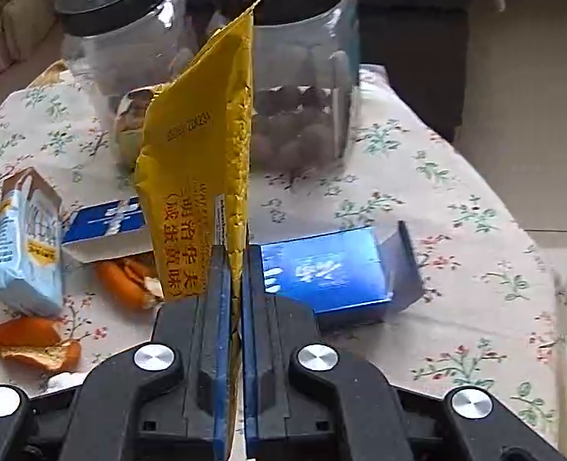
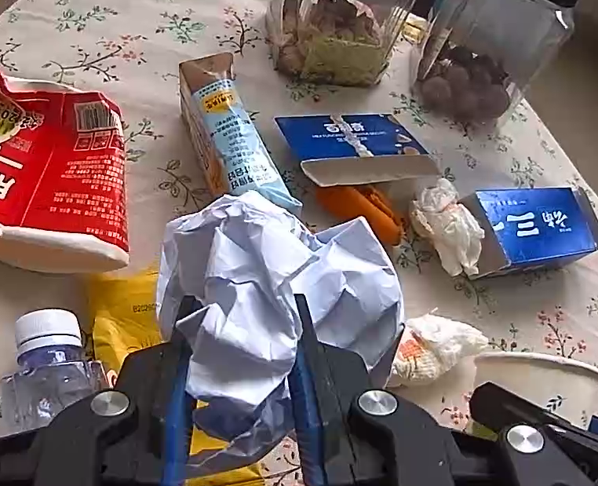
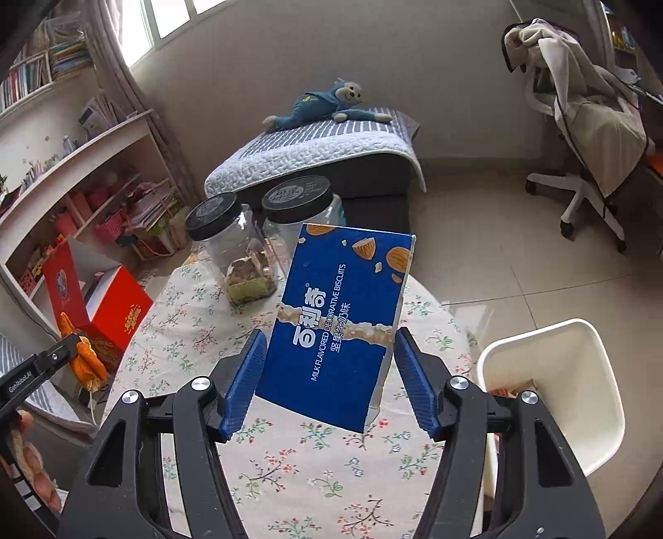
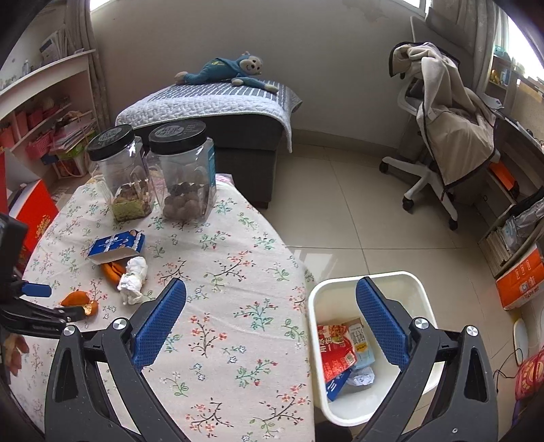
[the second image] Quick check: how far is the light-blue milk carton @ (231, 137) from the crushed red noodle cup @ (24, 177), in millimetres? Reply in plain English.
From the light-blue milk carton @ (231, 137) to the crushed red noodle cup @ (24, 177) it is 114 millimetres.
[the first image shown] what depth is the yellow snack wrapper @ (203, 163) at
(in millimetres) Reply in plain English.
In camera coordinates, the yellow snack wrapper @ (203, 163) has a depth of 136 millimetres.
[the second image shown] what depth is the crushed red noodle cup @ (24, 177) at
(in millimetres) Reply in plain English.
The camera is separated from the crushed red noodle cup @ (24, 177) by 227 millimetres.
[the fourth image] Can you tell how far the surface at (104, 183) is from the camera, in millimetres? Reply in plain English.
Relative to the camera, the surface at (104, 183) sits at a depth of 274 millimetres.
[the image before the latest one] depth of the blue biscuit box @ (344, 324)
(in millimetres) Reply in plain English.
Relative to the camera, the blue biscuit box @ (344, 324) sits at a depth of 110 millimetres.
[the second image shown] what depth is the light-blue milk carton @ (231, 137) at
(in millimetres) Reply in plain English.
From the lens, the light-blue milk carton @ (231, 137) is about 249 millimetres away.
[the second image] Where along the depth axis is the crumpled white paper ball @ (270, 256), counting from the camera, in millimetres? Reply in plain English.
The crumpled white paper ball @ (270, 256) lies at roughly 116 millimetres from the camera.
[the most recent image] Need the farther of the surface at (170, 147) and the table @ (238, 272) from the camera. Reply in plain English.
Of the surface at (170, 147) and the table @ (238, 272), the one with the larger depth is the table @ (238, 272).
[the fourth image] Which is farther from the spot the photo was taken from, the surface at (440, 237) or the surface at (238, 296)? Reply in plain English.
Of the surface at (440, 237) and the surface at (238, 296), the one sitting further away is the surface at (440, 237).
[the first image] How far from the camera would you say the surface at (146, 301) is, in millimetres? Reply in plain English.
The surface at (146, 301) appears at a camera distance of 328 millimetres.
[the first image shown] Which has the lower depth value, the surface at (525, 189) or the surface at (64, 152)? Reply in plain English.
Between the surface at (525, 189) and the surface at (64, 152), the one more in the foreground is the surface at (64, 152).
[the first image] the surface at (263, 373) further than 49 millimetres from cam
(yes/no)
yes
